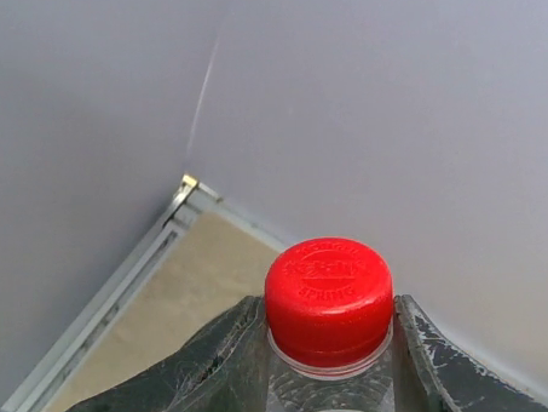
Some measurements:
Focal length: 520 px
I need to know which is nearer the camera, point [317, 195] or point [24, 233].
point [24, 233]
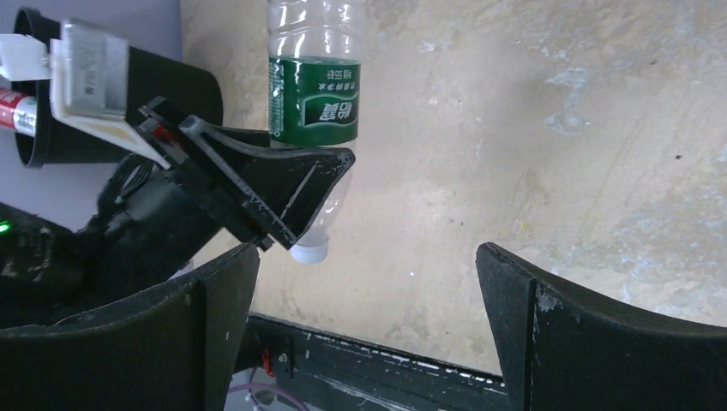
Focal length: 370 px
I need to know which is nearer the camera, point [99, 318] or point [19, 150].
point [99, 318]
